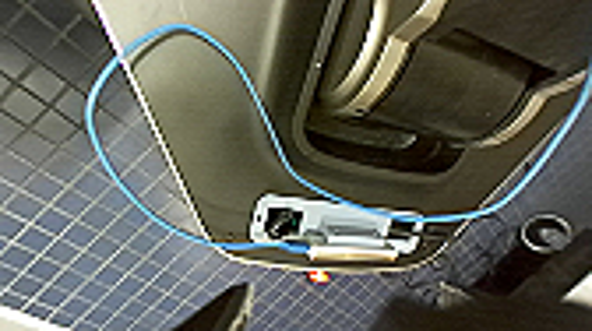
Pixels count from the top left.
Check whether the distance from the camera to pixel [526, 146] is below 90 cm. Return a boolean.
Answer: true
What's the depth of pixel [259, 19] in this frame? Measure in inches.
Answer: about 10.4 in
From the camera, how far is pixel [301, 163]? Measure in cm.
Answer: about 31.7 cm
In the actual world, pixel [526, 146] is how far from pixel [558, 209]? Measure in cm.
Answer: about 92.0 cm
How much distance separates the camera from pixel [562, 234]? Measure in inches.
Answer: about 38.8 in
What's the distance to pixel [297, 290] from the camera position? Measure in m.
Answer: about 0.863 m
